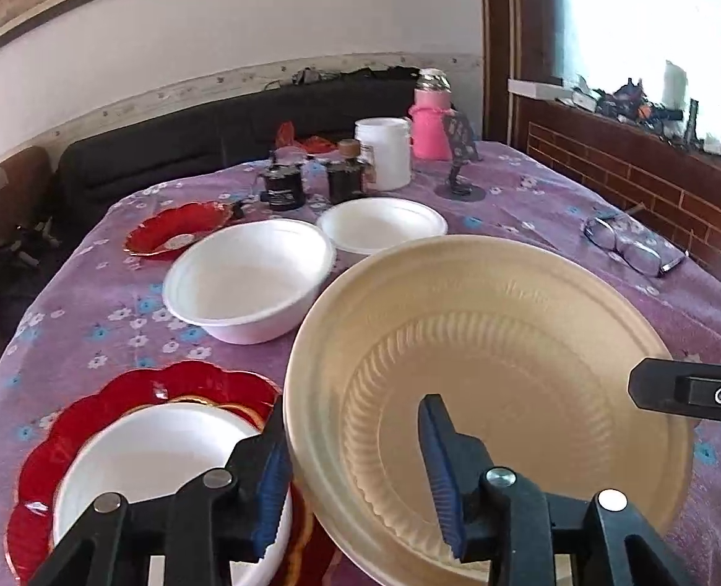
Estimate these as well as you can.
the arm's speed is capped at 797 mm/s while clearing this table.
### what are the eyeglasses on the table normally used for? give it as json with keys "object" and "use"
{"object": "eyeglasses", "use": "helping someone see more clearly"}

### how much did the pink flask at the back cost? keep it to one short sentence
i can't tell what it cost from a photo.

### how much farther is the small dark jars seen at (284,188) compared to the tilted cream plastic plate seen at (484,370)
My estimate is 0.380 m.

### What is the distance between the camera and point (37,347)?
The camera is 0.303 m from point (37,347).

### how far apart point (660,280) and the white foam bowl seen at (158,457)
Approximately 0.523 m.

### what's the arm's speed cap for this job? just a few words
797 mm/s

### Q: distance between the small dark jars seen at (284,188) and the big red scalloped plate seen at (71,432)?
That's roughly 0.439 m.

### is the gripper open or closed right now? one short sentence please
the gripper is open, with its two fingers apart.

